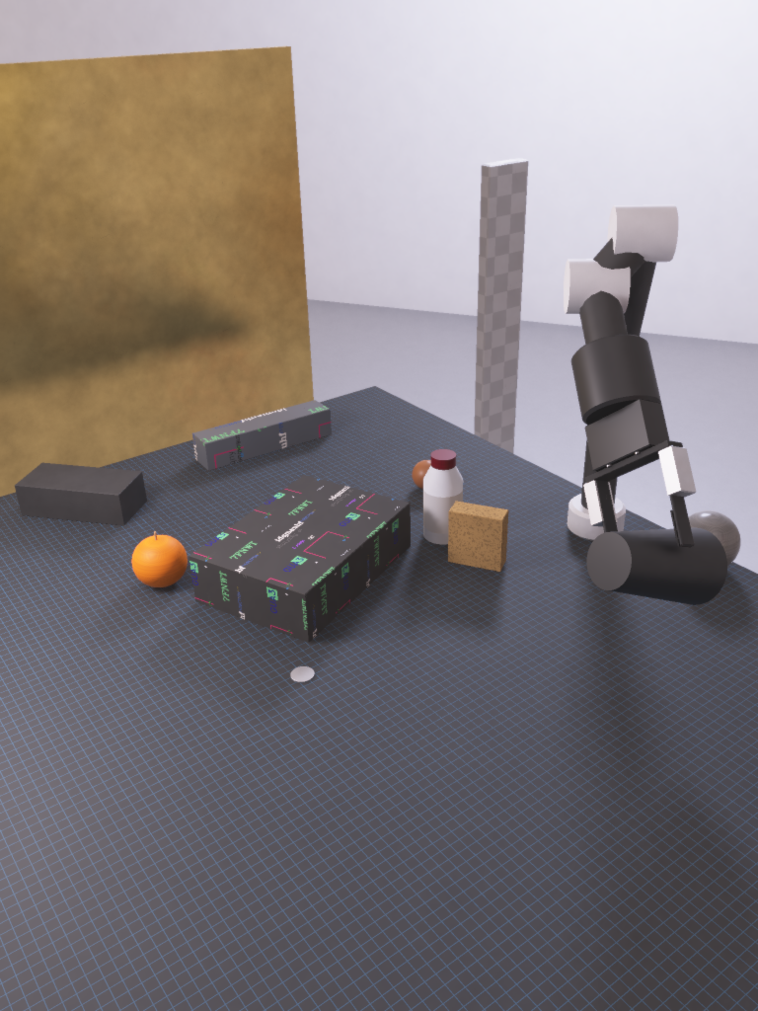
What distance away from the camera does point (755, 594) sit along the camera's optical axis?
3.306 ft

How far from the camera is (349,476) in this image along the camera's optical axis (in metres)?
1.280

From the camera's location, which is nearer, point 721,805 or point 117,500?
point 721,805

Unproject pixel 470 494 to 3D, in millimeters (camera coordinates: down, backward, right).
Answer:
(-15, -1226, 122)

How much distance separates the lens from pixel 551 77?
12.531 feet

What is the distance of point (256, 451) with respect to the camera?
1.337 meters

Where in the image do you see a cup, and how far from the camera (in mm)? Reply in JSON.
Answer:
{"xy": [658, 565], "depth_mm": 777}

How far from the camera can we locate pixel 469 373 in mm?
3767

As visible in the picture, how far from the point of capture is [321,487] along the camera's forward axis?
112.2 cm

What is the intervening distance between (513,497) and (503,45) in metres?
3.257

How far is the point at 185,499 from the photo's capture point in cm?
123.4

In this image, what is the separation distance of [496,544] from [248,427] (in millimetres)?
460

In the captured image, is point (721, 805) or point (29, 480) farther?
point (29, 480)

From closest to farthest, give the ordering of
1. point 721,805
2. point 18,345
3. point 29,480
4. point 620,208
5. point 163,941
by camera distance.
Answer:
point 163,941
point 721,805
point 620,208
point 29,480
point 18,345

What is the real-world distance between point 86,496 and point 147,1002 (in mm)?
683

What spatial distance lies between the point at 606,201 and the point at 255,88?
2.822 meters

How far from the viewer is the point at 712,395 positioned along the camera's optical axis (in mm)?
3504

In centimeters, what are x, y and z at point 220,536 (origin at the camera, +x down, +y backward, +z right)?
(3.5, -102.6, -17.7)
